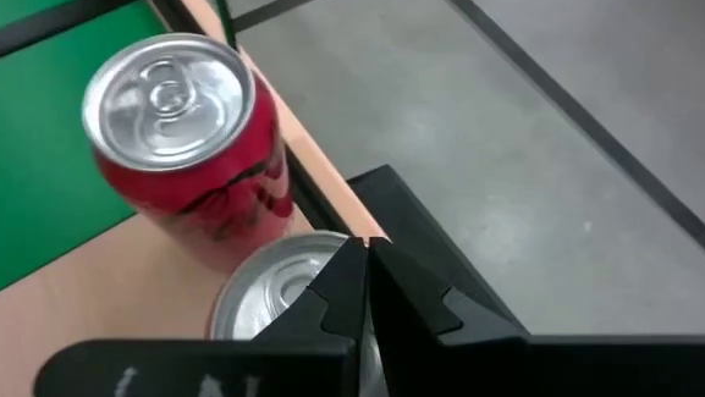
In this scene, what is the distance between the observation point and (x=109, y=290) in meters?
0.22

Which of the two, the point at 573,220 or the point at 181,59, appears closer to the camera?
the point at 181,59

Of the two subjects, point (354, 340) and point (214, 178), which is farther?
point (214, 178)

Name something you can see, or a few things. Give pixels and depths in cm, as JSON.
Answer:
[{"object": "red can", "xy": [182, 144], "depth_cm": 11.9}]

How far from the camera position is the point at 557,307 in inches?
43.77

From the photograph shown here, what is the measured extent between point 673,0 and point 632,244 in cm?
111.1

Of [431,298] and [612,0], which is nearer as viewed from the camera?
[431,298]

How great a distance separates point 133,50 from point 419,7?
1.59m

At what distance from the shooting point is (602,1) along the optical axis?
5.220 feet

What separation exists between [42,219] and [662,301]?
1.42m

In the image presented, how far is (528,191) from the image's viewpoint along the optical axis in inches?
49.19

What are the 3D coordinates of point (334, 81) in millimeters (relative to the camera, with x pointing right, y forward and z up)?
(-65, 1364, 404)

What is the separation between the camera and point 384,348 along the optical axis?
90 millimetres

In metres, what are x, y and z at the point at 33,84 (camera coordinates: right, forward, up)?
(-0.266, 0.315, 0.095)

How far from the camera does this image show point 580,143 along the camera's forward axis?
133.3 centimetres

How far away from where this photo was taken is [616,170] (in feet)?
4.27

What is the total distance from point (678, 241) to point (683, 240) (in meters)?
0.02

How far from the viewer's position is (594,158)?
4.307ft
